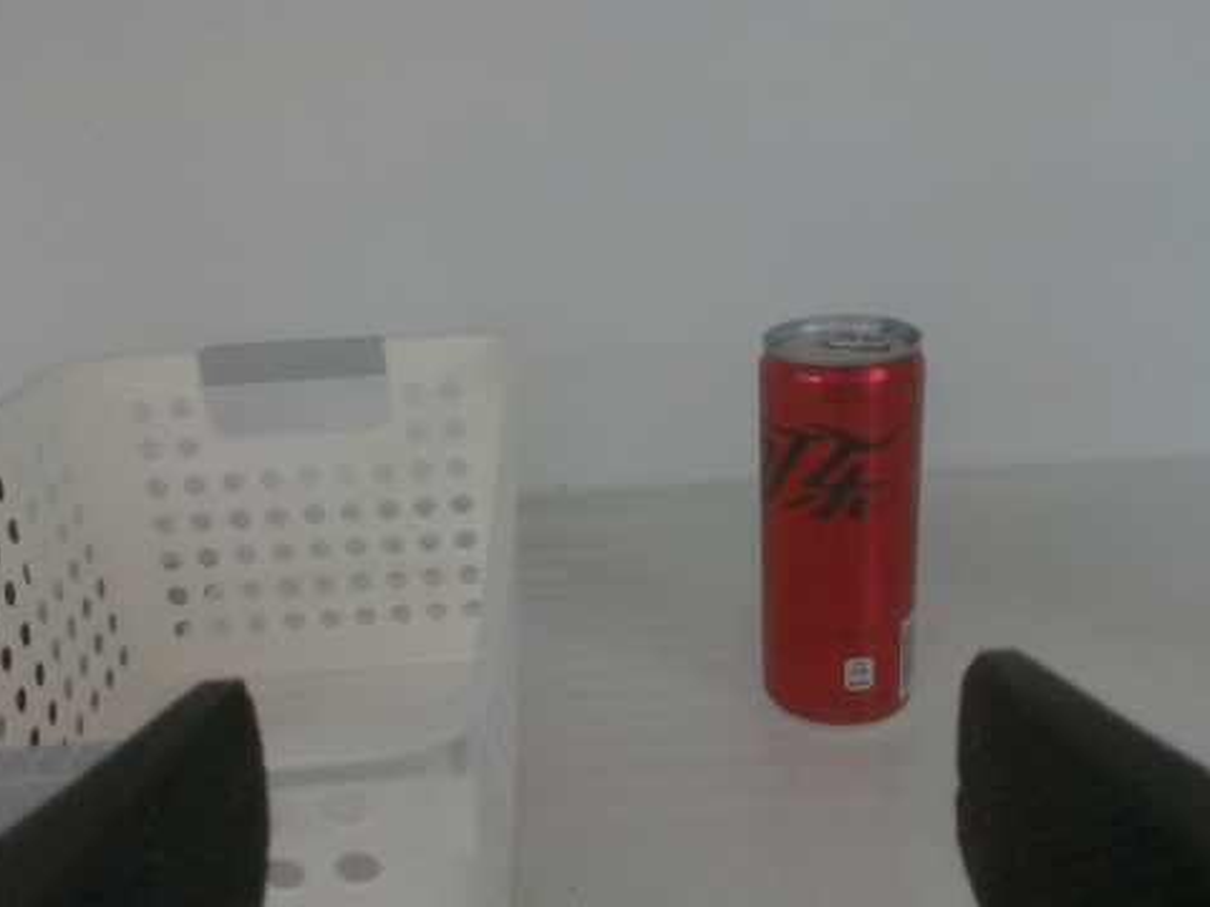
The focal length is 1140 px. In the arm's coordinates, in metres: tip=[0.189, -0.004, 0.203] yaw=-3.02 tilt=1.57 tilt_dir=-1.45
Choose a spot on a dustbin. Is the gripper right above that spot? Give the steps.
Dustbin: pixel (323, 507)
Where the gripper would land: below the picture
Gap right in the picture ≈ -0.116 m
Gap up in the picture ≈ 0.328 m
Picture right, in the arm's axes = (cos(yaw), sin(yaw)) = (cos(-3.02), sin(-3.02)) = (-0.993, -0.121)
Picture up, in the arm's axes = (-sin(yaw), cos(yaw)) = (0.121, -0.993)
Move = gap right × picture right + gap up × picture up = -0.116 × (-0.993, -0.121) + 0.328 × (0.121, -0.993) = (0.155, -0.312) m
New position = tip + move = (0.189, -0.004) + (0.155, -0.312) = (0.344, -0.316) m
Length of the move = √(0.155² + (-0.312)²) = 0.348 m
Lined up (within 0.02 m)? 0.348 ≥ 0.02, so no
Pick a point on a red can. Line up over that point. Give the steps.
Red can: pixel (840, 520)
Where the gripper would land: below the picture
Gap right in the picture ≈ 0.079 m
Gap up in the picture ≈ 0.255 m
Picture right, in the arm's axes = (cos(yaw), sin(yaw)) = (cos(-3.02), sin(-3.02)) = (-0.993, -0.121)
Picture up, in the arm's axes = (-sin(yaw), cos(yaw)) = (0.121, -0.993)
Move = gap right × picture right + gap up × picture up = 0.079 × (-0.993, -0.121) + 0.255 × (0.121, -0.993) = (-0.048, -0.263) m
New position = tip + move = (0.189, -0.004) + (-0.048, -0.263) = (0.141, -0.267) m
Length of the move = √((-0.048)² + (-0.263)²) = 0.267 m
Lined up already (within 0.02 m)? 0.267 ≥ 0.02, so no
